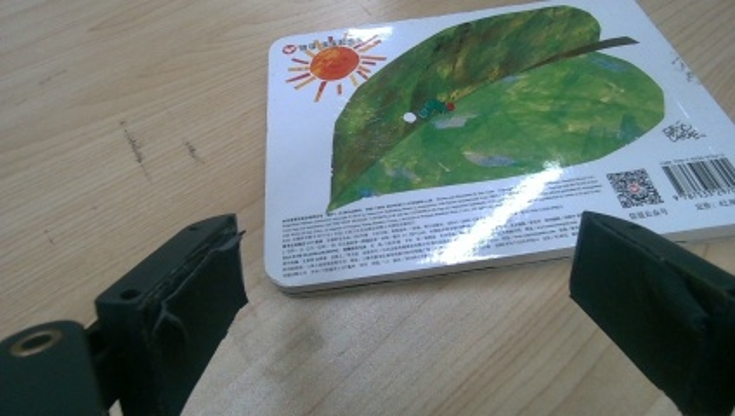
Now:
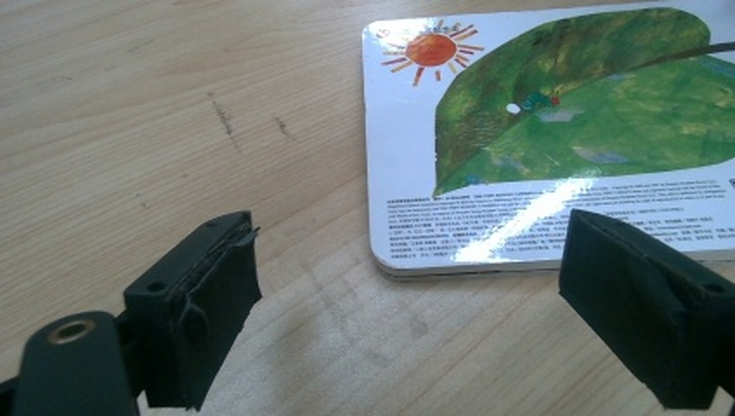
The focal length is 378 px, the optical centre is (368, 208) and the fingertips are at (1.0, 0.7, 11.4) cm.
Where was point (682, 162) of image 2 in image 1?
[565, 159]
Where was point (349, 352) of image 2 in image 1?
[247, 371]
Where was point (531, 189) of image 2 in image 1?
[420, 198]
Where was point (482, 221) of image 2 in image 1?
[372, 233]
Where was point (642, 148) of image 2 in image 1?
[529, 148]
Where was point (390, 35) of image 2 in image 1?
[296, 51]
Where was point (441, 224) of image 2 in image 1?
[332, 239]
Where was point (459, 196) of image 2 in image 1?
[352, 210]
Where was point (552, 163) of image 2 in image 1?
[442, 170]
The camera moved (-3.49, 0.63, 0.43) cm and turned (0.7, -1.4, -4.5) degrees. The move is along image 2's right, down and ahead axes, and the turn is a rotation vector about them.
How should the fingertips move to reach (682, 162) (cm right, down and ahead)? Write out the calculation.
In image 1: (565, 159)
Lens distortion: small
Corrected for the turn = (565, 159) rotated by (-0.7, 1.4, 4.5) degrees = (580, 179)
Parallax in x = 580 − 682 = -102 px
Pixels from centre = 580 − 368 = 212 px
Depth = (focal length × move right − pixels from centre × move ahead) / parallax = (378 × (-3.49) − 212 × 0.43) / (-102) = (-1319.22 − 91.16) / (-102) = -1410.38 / (-102) = 13.8 cm
Right of the camera = (x − centre x) × depth / focal length = (682 − 368) × 13.8 / 378 = 11.5 cm
Down from the camera = (y − centre y) × depth / focal length = (162 − 208) × 13.8 / 378 = -1.7 cm
Offset = (right, down, depth) − fingertips = (11.5, -1.7, 13.8) − (1.0, 0.7, 11.4) = (10.5, -2.4, 2.4) cm
If I closed now, would that point be between the fingertips? no
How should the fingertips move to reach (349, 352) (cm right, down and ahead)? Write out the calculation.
In image 1: (247, 371)
Lens distortion: small
Corrected for the turn = (247, 371) rotated by (-0.7, 1.4, 4.5) degrees = (244, 366)
Parallax in x = 244 − 349 = -105 px
Pixels from centre = 244 − 368 = -124 px
Depth = (focal length × move right − pixels from centre × move ahead) / parallax = (378 × (-3.49) − (-124) × 0.43) / (-105) = (-1319.22 − (-53.32)) / (-105) = -1265.9 / (-105) = 12.1 cm
Right of the camera = (x − centre x) × depth / focal length = (349 − 368) × 12.1 / 378 = -0.6 cm
Down from the camera = (y − centre y) × depth / focal length = (352 − 208) × 12.1 / 378 = 4.6 cm
Offset = (right, down, depth) − fingertips = (-0.6, 4.6, 12.1) − (1.0, 0.7, 11.4) = (-1.6, 3.9, 0.7) cm
If I closed now, would that point be between the fingertips? no
